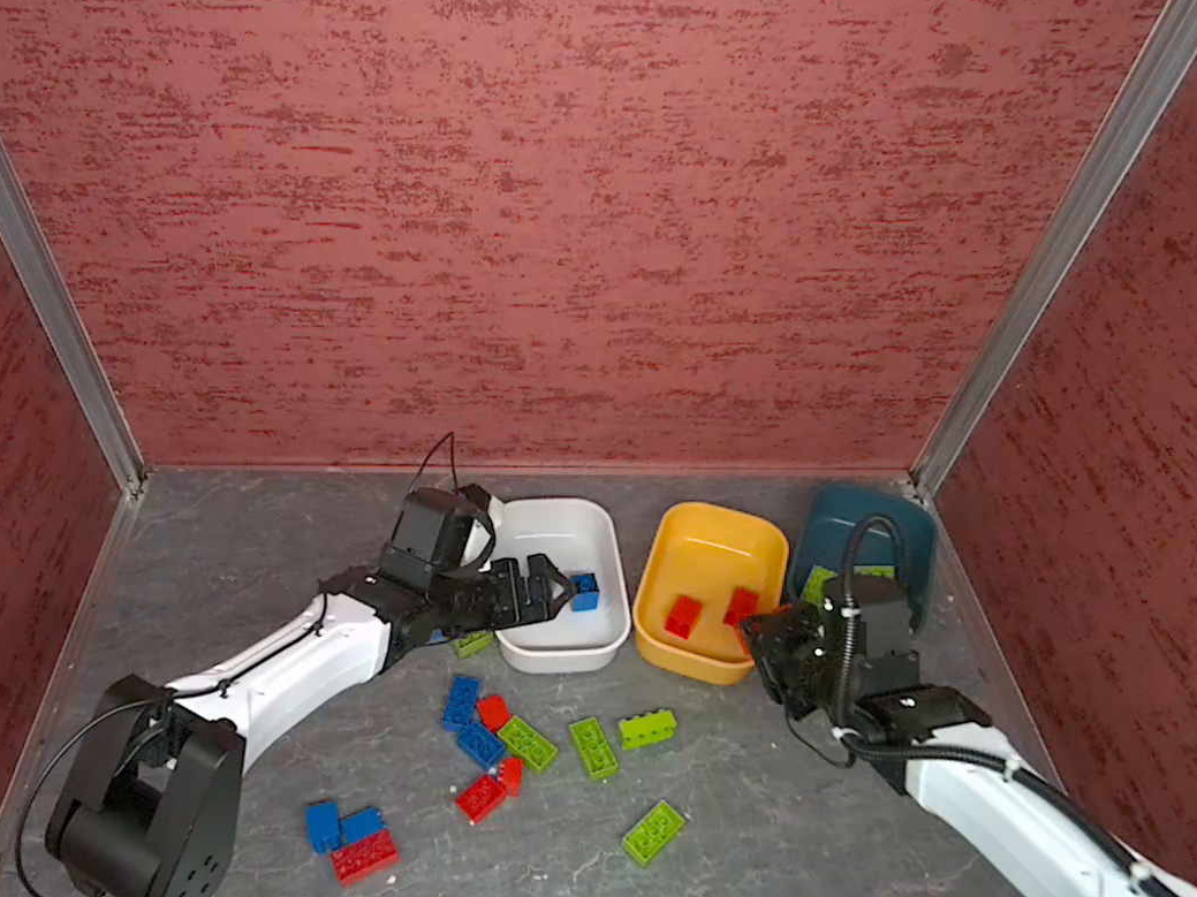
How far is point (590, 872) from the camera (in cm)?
87.3
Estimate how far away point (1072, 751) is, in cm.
98.1
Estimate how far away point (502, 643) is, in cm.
97.9
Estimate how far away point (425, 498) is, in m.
0.719
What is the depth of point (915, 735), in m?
0.595
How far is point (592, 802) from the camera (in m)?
0.919
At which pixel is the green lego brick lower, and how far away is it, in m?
(652, 835), 0.882 m
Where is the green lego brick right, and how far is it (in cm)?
(659, 726), 95.5 cm
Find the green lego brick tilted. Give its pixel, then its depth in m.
(524, 739), 0.945 m
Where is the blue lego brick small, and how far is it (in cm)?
(365, 823), 89.1 cm
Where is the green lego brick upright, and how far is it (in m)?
(590, 738), 0.954 m
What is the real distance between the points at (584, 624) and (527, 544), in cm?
14.1
